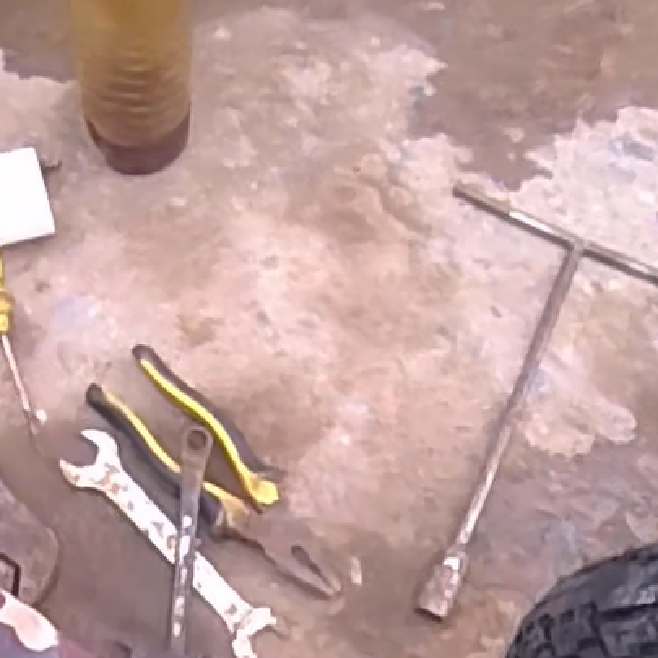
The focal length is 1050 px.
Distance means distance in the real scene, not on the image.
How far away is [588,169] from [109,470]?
393mm

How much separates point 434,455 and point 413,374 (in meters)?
0.056

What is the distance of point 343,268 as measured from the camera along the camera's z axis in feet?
2.349

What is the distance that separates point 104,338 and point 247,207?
0.137 metres

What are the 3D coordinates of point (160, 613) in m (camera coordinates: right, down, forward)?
(-0.099, 0.166, 0.601)

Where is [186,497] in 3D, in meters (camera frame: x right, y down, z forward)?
(-0.085, 0.101, 0.618)

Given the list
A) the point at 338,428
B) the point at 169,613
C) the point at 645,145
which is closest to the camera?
the point at 169,613

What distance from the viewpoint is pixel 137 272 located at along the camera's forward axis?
0.699m

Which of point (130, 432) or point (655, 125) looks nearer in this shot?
point (130, 432)

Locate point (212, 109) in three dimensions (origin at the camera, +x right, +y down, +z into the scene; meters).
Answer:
(-0.086, -0.160, 0.767)

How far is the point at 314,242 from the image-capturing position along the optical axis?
0.720 meters

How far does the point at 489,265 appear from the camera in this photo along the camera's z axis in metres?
0.724

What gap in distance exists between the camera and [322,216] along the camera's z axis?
0.739 m

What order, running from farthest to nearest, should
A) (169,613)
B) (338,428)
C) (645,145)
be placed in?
(645,145) > (338,428) > (169,613)

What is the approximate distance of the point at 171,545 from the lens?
0.617 m

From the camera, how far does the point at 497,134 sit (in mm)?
772

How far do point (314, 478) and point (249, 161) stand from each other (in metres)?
0.237

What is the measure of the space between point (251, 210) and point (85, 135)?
131mm

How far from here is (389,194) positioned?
0.747 meters

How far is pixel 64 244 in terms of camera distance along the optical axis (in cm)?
70.1

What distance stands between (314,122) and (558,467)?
0.960 ft

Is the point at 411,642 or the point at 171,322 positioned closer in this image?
the point at 411,642
